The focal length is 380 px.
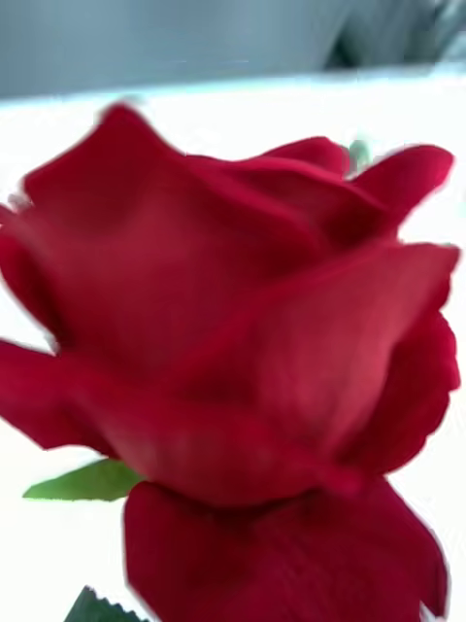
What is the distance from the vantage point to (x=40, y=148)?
358 mm

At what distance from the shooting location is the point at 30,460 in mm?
263

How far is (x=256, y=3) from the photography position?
6.775ft

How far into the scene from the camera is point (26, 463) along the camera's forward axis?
0.859ft

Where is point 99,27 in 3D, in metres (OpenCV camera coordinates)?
(-0.545, -1.177, 1.561)

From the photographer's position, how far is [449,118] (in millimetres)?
701

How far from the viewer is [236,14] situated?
6.426ft

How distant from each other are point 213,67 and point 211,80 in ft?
0.303

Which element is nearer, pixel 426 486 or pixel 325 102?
pixel 426 486

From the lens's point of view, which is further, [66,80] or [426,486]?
[66,80]

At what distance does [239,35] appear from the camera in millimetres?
1903

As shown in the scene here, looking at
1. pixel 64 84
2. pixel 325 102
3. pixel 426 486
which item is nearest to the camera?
pixel 426 486

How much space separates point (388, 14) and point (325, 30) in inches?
30.42

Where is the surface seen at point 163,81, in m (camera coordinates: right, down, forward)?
(-0.286, -0.978, 1.603)

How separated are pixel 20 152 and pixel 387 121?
0.544 meters

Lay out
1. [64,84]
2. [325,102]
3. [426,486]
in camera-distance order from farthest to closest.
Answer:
1. [64,84]
2. [325,102]
3. [426,486]

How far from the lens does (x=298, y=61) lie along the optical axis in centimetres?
199.2

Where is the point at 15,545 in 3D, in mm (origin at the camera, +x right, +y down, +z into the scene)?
(-140, 152, 244)

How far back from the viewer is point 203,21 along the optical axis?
1.843 m

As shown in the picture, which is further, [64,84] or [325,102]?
[64,84]

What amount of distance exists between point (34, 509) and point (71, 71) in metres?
1.654

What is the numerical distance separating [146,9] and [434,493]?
2.141 m

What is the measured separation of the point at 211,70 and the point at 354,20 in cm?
131.2
